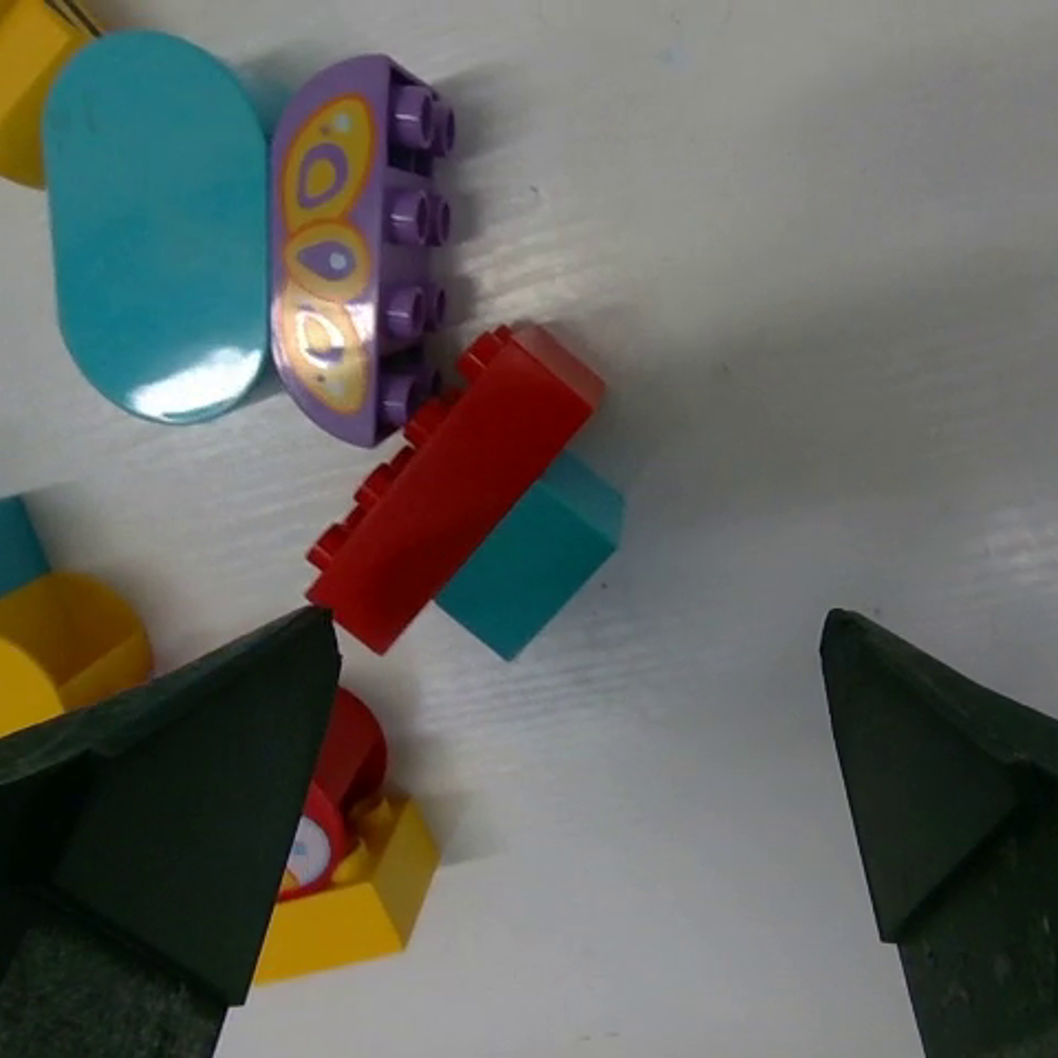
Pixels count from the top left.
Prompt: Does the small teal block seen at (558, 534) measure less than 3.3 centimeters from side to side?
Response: Yep

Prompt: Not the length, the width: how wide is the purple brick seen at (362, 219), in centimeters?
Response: 3 centimeters

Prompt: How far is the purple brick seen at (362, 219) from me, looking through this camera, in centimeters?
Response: 14 centimeters

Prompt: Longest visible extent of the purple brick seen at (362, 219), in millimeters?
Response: 61 millimeters

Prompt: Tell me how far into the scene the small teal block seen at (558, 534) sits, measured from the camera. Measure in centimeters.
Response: 16 centimeters

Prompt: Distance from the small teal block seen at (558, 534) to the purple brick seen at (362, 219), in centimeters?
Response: 6 centimeters

